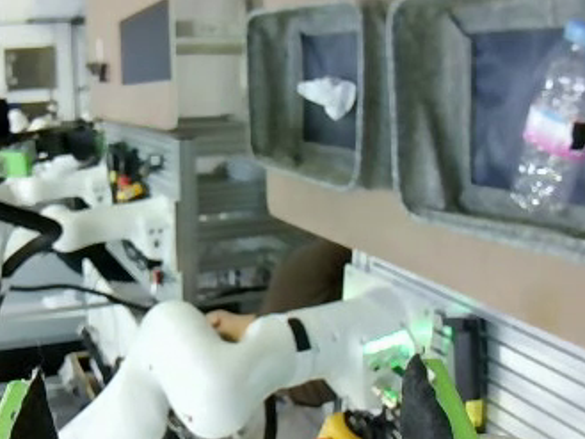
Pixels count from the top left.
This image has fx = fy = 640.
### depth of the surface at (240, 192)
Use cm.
231.5 cm

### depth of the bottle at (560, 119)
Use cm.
50.7 cm

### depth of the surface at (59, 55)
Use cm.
592.4 cm

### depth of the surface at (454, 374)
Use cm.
88.7 cm

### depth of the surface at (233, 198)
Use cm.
229.4 cm

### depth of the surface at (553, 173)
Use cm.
53.1 cm

